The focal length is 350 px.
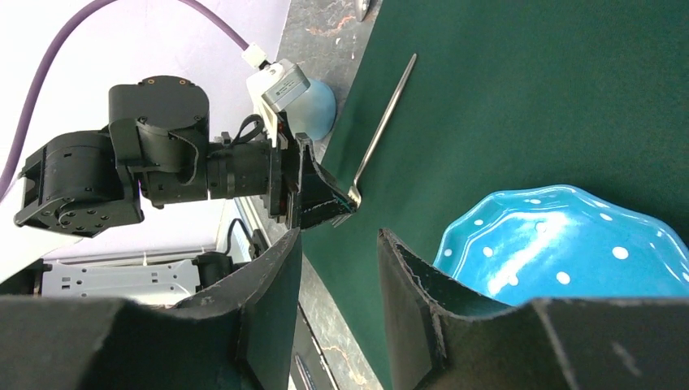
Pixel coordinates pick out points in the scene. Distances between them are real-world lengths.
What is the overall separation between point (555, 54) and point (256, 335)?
274 millimetres

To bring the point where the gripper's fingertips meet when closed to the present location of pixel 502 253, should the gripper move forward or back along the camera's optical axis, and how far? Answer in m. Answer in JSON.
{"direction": "forward", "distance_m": 0.124}

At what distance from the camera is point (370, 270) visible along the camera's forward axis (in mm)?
421

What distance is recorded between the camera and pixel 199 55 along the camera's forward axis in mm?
668

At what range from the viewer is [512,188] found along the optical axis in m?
0.28

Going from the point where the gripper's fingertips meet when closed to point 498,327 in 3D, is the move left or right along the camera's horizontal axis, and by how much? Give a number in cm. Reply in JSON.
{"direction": "right", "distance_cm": 2.0}

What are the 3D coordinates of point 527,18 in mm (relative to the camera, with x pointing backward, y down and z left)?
(-259, -132, -138)

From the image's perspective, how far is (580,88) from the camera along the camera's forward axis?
9.17 inches

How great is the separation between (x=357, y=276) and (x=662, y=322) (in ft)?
1.37

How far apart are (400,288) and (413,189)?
282mm

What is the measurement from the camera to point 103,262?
81.8 cm

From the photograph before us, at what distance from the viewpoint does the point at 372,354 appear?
0.42 metres

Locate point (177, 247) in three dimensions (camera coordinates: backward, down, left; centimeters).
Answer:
(-94.5, 13.8, 44.6)

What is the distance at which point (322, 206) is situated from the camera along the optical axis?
372 millimetres

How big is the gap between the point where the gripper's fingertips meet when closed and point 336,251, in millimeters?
332

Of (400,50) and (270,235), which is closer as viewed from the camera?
(400,50)

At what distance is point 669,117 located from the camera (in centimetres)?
19.7

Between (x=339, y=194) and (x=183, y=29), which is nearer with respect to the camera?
(x=339, y=194)

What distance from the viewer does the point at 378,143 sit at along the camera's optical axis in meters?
0.41

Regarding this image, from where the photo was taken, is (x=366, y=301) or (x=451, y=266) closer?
(x=451, y=266)

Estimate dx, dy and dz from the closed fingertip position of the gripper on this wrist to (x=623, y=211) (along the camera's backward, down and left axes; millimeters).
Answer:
(-49, -8, -162)

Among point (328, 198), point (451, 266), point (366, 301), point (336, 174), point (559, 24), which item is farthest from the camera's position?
point (336, 174)

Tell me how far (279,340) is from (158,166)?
240 millimetres

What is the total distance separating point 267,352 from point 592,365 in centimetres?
6.7

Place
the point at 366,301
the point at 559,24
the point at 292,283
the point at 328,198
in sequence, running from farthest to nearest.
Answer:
the point at 366,301
the point at 328,198
the point at 559,24
the point at 292,283

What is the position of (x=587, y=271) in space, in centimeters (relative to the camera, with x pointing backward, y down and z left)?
(-22.6, 4.9, -15.9)

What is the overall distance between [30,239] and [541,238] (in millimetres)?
415
